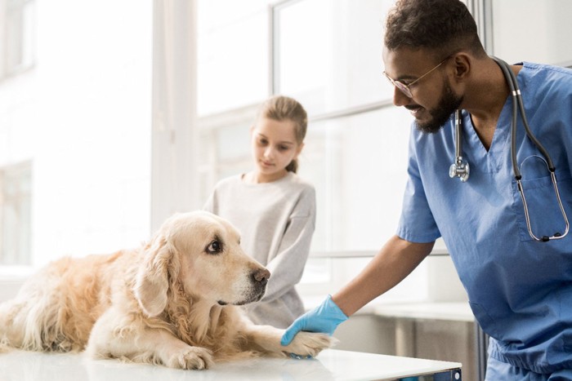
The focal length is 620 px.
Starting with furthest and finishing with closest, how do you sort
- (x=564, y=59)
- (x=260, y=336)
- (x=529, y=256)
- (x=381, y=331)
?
(x=381, y=331) > (x=564, y=59) > (x=260, y=336) > (x=529, y=256)

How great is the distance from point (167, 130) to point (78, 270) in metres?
1.21

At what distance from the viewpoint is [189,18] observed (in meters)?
2.88

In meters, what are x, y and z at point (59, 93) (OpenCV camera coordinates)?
(-1.19, -0.51, 3.28)

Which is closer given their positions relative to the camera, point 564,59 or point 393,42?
point 393,42

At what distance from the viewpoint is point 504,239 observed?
1285 mm

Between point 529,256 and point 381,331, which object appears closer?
point 529,256

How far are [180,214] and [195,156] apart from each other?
1.41 meters

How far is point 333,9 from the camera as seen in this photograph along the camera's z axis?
2637 millimetres

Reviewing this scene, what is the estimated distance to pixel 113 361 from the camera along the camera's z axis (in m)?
1.37

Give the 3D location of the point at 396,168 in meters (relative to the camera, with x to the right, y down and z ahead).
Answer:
(0.41, -0.08, 2.32)

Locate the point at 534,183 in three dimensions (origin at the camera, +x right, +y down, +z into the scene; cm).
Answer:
(50, -1, 127)

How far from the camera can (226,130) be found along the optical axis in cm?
551

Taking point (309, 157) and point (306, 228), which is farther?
point (309, 157)

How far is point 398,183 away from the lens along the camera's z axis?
2.32 m

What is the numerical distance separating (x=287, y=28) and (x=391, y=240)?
1.59 metres

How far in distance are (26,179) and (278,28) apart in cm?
172

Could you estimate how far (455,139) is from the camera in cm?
143

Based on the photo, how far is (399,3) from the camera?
1354mm

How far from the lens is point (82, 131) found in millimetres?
3246

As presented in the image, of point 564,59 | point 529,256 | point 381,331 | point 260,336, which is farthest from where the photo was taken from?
point 381,331

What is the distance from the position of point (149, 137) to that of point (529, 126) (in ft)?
6.98

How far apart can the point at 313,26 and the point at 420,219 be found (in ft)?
4.80
